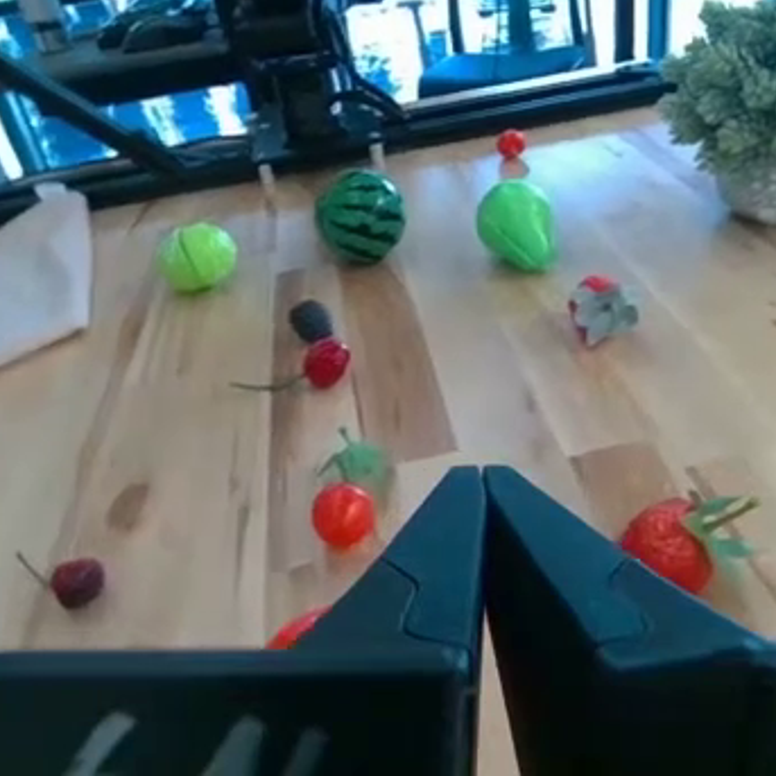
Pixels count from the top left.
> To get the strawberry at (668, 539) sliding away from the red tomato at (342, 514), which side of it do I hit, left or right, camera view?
left
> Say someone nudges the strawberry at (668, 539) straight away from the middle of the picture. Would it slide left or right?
right
